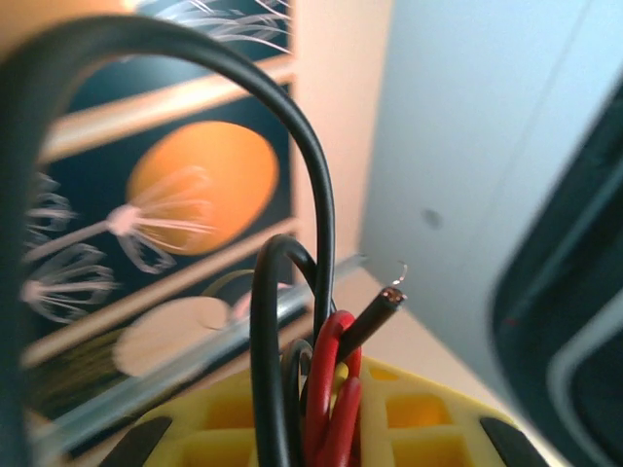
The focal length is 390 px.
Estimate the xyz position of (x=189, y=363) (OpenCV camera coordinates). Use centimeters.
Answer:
(-28.2, 29.9, 89.9)

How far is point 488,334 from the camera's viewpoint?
88.24 inches

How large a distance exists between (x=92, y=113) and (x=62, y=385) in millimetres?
555

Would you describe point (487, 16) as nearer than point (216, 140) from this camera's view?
No

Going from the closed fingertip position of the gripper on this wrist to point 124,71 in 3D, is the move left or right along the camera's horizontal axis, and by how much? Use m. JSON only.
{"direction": "left", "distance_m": 0.226}

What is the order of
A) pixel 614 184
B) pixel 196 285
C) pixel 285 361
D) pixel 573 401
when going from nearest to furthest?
1. pixel 285 361
2. pixel 196 285
3. pixel 614 184
4. pixel 573 401

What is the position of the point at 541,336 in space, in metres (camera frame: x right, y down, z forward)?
(1.251, 0.542, 2.058)

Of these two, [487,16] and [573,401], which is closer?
[487,16]

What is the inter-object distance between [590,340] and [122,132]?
7.041ft

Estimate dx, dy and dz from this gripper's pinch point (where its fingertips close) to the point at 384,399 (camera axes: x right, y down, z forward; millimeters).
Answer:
(12, -4, -23)

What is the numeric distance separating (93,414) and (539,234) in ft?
5.82

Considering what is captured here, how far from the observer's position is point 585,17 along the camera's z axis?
41.57 inches

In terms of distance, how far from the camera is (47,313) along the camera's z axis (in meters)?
0.61

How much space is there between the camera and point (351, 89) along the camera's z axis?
0.71 meters

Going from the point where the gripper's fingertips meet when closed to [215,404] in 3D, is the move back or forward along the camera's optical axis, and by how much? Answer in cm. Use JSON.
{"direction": "back", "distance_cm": 2.3}

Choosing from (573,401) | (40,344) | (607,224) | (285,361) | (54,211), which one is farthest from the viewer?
(573,401)

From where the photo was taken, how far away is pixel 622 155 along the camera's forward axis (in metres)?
1.38

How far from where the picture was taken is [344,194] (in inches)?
35.43

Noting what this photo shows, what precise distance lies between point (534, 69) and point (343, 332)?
1420 mm

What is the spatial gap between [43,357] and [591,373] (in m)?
2.28

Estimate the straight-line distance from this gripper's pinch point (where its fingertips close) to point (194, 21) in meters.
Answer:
0.51

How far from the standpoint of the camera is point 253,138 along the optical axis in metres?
0.64

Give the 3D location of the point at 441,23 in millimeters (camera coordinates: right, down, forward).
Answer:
(438, -705, 1269)

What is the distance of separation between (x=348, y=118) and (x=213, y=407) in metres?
0.74

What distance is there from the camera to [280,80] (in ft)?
1.98

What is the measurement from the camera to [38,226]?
20.30 inches
